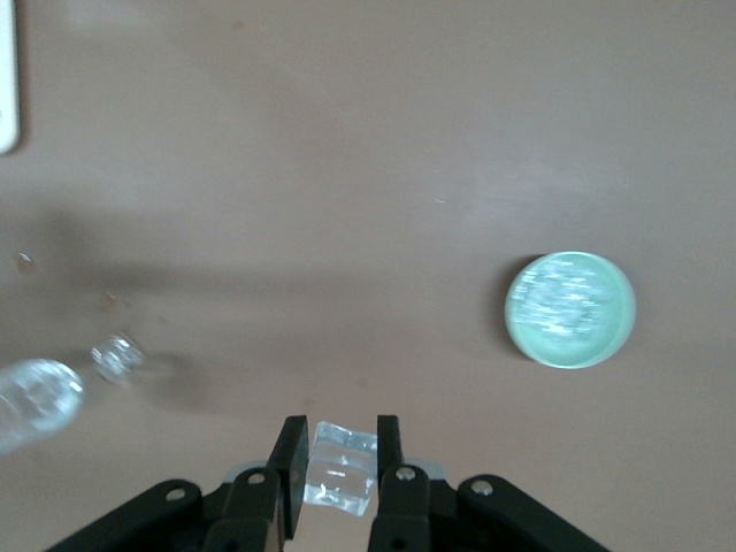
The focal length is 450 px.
Locate a bowl with one point.
<572, 308>
Give the depth of pixel <692, 75> relative to the camera.
51.3cm
Quick check: how far is pixel <183, 336> from pixel <496, 192>?
44.7cm
